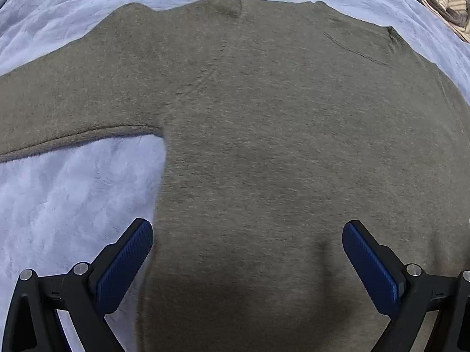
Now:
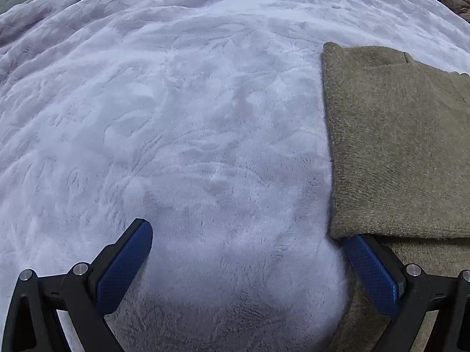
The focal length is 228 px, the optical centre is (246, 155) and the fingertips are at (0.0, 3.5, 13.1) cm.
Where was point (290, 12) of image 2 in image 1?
out of view
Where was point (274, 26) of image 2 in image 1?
[131, 3]
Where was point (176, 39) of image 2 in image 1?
[66, 31]
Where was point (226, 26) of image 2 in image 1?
[98, 12]
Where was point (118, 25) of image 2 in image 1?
[28, 29]
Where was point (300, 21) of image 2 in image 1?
out of view
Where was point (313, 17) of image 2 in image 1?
out of view
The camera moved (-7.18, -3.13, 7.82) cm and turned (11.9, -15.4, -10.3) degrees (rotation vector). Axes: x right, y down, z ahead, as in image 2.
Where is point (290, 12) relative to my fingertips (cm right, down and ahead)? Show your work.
Match in image 1: out of view, so can't triangulate
Estimated depth: about 21.8 cm
Right of the camera: about 5.0 cm
Down from the camera: about -16.2 cm
From the fingertips = (right, down, depth) - fingertips = (5.0, -16.2, 21.8) - (0.0, 3.5, 13.1) = (5.0, -19.7, 8.7) cm
Between the fingers? no
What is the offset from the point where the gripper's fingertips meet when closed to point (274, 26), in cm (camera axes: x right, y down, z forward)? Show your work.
Match in image 1: (131, 3)
Lens distortion: too large to triangulate
Estimated depth: about 19.3 cm
Right of the camera: about 2.7 cm
Down from the camera: about -12.4 cm
From the fingertips = (right, down, depth) - fingertips = (2.7, -12.4, 19.3) - (0.0, 3.5, 13.1) = (2.7, -15.9, 6.2) cm
Between the fingers? no
